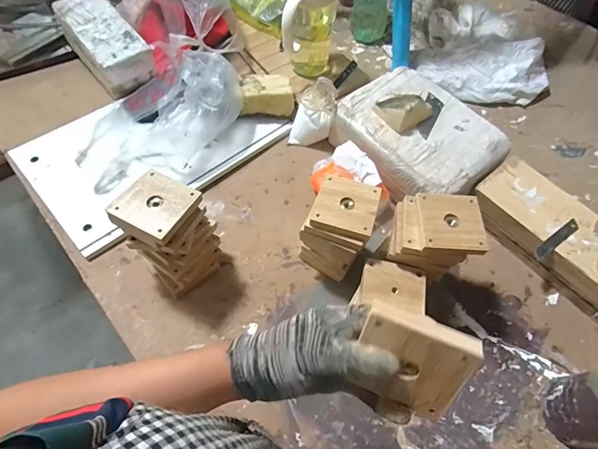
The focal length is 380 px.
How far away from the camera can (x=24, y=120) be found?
0.763 meters

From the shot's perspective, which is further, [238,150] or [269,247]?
[238,150]

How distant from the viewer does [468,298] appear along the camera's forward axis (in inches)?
23.96

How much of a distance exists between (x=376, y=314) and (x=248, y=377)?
117 mm

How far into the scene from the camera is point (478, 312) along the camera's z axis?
599 millimetres

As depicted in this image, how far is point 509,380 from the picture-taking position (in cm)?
55.2

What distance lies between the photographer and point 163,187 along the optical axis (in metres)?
0.482

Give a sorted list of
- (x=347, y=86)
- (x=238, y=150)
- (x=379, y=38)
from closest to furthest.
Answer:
(x=238, y=150) → (x=347, y=86) → (x=379, y=38)

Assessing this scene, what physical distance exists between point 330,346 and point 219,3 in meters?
0.742

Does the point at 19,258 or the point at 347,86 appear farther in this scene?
the point at 19,258

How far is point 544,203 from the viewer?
618mm

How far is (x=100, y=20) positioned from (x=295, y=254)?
62.1cm

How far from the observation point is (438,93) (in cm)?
70.0

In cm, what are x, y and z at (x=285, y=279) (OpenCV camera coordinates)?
(-2.2, 8.8, 61.0)

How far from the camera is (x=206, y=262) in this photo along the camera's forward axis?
0.577 meters

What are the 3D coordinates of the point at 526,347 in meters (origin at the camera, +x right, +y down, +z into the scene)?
(0.348, 0.188, 0.577)

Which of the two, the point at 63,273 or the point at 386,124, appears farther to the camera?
the point at 63,273

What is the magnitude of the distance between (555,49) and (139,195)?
0.973 m

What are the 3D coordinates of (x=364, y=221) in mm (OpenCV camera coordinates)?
(86, -4, 496)

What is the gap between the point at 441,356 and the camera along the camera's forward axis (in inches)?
10.87

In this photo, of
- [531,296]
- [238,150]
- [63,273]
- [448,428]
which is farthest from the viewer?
[63,273]

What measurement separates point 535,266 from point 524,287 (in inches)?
1.68

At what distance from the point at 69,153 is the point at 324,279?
51.8cm
